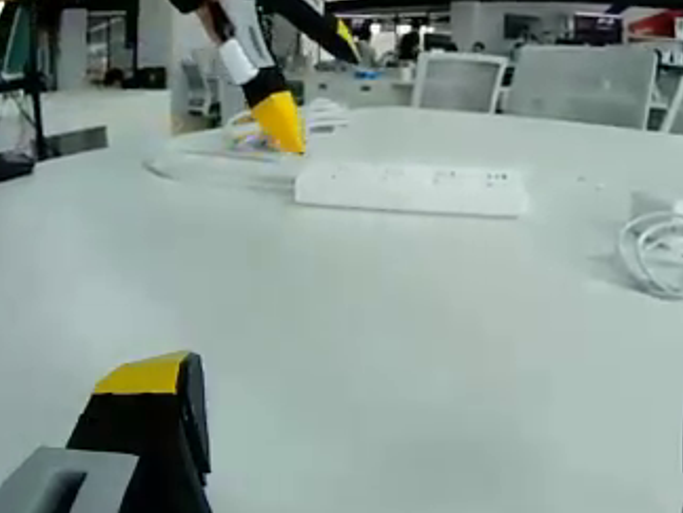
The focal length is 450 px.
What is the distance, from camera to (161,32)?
398.9 centimetres

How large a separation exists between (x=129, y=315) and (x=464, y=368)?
178 mm

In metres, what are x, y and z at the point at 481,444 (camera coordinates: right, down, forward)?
(0.046, 0.071, 0.147)

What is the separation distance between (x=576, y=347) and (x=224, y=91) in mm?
4013

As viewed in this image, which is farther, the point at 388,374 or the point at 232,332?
the point at 232,332

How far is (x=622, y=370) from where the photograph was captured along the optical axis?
0.169m

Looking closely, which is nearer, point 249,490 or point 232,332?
point 249,490

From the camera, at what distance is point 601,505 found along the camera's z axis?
0.361ft

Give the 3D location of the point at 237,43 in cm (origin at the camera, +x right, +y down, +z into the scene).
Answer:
(-8.2, -14.8, 29.1)

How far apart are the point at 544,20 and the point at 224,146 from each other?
4.444 metres

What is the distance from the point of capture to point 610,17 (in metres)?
3.386

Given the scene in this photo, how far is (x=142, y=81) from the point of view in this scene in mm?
4270

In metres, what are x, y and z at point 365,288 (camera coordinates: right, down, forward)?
(0.014, 0.019, 0.263)

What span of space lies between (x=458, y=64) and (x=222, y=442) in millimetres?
1923

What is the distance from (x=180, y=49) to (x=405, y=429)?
4.596m

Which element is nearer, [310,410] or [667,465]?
[667,465]

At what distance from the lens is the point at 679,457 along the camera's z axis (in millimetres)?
116

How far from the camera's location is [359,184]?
38.2cm

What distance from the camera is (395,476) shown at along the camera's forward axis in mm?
139

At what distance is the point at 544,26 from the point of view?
380.4cm

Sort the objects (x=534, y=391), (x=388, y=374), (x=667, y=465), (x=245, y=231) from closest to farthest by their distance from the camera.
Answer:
(x=667, y=465), (x=534, y=391), (x=388, y=374), (x=245, y=231)

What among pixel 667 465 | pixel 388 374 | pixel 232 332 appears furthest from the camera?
pixel 232 332

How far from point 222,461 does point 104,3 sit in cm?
631.9
